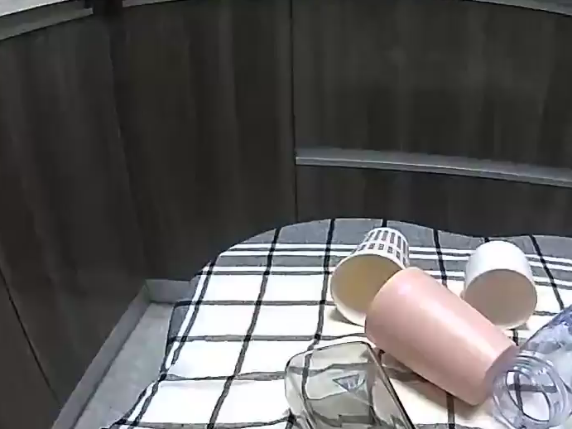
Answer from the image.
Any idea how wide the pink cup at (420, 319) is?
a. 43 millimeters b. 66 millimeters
b

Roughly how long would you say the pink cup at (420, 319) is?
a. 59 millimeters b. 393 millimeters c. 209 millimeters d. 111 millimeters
d

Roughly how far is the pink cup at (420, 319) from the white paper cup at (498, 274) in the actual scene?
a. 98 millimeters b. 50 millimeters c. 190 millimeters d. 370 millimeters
a

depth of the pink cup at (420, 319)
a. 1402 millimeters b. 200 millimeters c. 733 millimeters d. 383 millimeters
d

